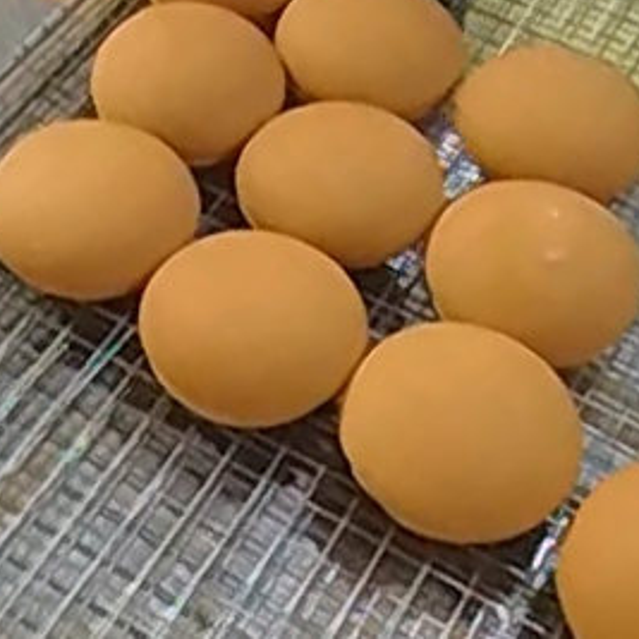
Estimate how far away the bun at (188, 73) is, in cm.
73.9
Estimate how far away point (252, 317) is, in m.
0.62
